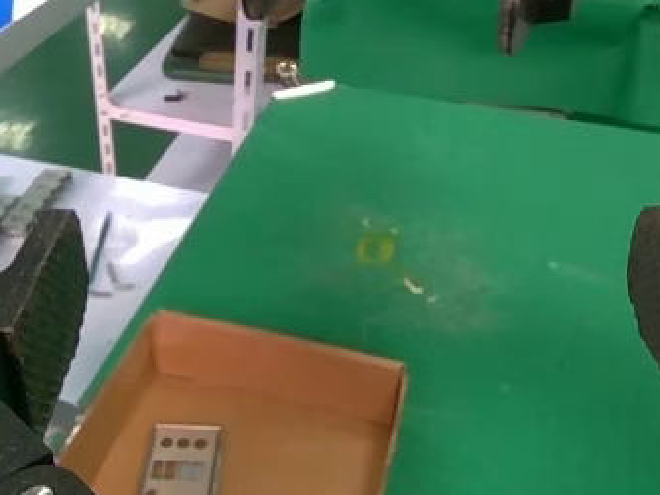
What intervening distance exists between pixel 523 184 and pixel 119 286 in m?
0.411

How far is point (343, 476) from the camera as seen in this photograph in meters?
0.562

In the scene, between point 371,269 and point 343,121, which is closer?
point 371,269

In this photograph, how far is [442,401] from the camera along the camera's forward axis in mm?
618

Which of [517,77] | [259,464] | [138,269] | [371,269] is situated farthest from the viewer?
[517,77]

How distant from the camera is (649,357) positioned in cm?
66.6

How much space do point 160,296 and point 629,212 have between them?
1.447 ft

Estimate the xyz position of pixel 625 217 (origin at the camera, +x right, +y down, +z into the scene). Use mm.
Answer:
(273, -29, 805)

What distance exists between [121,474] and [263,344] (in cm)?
12.3

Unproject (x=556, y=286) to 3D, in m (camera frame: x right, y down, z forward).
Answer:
(0.186, 0.031, 0.722)

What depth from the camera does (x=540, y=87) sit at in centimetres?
143.1

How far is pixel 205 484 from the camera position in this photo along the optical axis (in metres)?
0.537

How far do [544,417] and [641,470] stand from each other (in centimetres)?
6.9

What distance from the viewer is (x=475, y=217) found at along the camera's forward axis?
2.596 feet

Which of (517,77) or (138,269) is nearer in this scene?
(138,269)

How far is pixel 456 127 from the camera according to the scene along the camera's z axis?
918 mm

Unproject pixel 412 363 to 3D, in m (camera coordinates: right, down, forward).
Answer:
(0.060, 0.085, 0.645)

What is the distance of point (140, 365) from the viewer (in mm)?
592

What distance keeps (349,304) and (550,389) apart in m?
0.164

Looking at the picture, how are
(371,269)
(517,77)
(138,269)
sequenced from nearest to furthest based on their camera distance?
(371,269)
(138,269)
(517,77)

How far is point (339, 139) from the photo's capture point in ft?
2.912

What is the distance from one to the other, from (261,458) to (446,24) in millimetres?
990
